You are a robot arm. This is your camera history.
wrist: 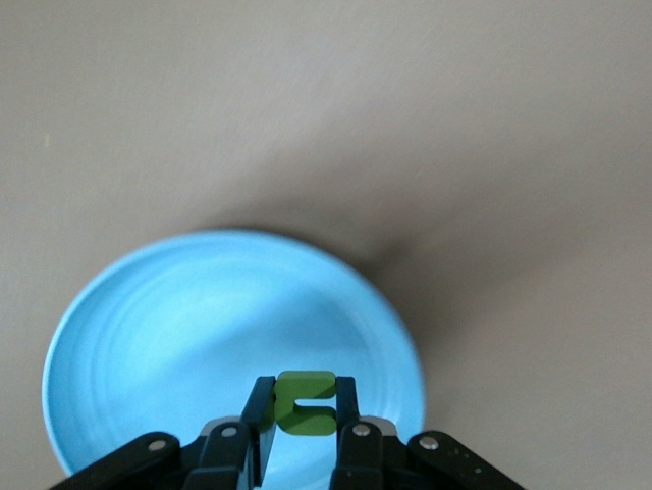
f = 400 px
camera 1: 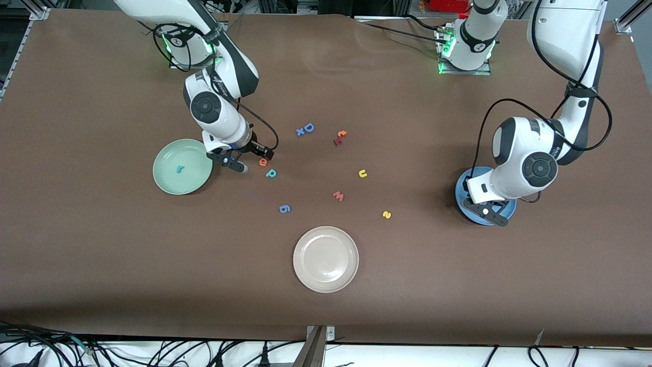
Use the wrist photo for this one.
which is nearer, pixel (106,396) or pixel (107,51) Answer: pixel (107,51)
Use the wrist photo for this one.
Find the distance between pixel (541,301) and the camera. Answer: 22 cm
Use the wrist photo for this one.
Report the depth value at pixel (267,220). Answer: 20 cm
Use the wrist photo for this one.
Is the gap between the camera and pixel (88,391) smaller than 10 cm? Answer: no
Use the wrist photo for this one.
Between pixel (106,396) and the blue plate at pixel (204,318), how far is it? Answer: 7 cm
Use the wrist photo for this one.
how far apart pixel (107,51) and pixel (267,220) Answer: 11 cm
